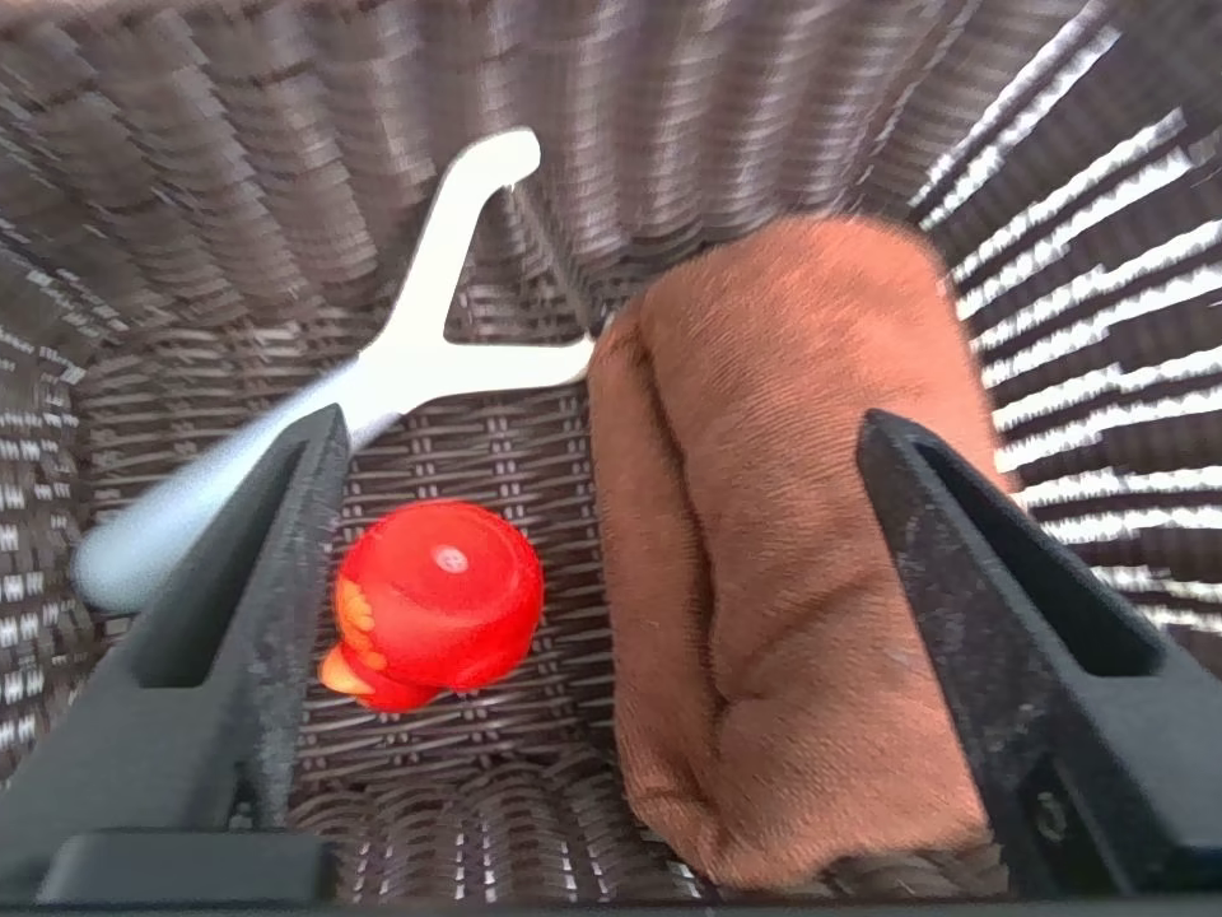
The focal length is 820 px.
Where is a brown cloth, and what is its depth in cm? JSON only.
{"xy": [796, 772], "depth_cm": 14.1}
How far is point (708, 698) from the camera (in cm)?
16.7
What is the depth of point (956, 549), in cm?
9.0
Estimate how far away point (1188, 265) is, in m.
0.16
